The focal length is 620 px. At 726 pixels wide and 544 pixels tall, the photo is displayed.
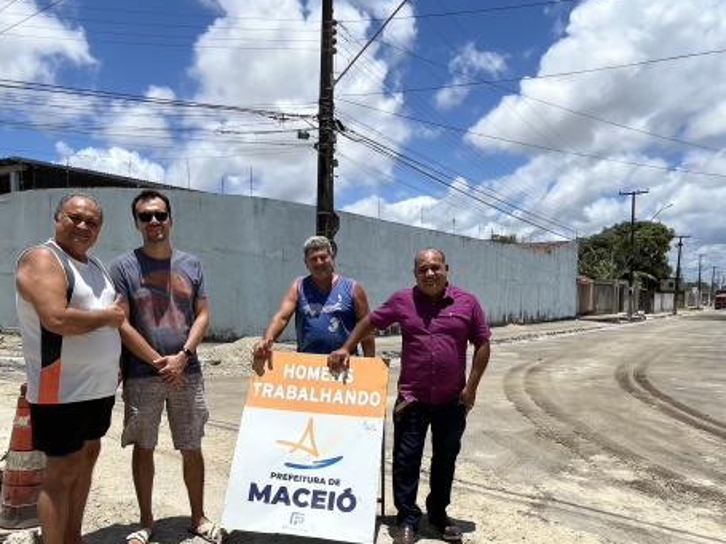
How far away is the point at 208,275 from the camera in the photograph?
51.0 feet

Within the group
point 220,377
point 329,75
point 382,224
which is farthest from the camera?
point 382,224

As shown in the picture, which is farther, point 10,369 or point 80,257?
point 10,369

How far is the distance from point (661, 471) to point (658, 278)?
60958mm

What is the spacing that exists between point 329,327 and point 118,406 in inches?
199

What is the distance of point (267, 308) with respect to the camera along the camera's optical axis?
1621cm

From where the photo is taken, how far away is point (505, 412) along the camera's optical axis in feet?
26.7

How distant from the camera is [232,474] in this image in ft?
11.7

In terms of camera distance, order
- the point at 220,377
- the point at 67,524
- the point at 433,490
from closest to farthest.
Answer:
the point at 67,524
the point at 433,490
the point at 220,377

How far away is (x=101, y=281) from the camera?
3060 millimetres

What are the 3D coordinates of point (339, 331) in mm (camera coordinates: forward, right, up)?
(3914, -156, -394)

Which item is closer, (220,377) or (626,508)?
(626,508)

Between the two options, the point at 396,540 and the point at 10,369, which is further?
the point at 10,369

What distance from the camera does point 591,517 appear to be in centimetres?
421

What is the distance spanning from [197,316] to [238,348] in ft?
33.9

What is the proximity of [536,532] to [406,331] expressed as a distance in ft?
5.29

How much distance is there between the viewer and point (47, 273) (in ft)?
8.92

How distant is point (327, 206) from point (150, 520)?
10839 mm

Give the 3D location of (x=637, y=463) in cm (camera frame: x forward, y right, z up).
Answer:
(574, 261, -184)

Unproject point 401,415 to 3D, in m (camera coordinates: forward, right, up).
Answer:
(3.65, 0.23, -0.88)

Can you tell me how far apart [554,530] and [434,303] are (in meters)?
1.74

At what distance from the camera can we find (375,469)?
11.7 feet

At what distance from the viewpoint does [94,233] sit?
3.06 meters
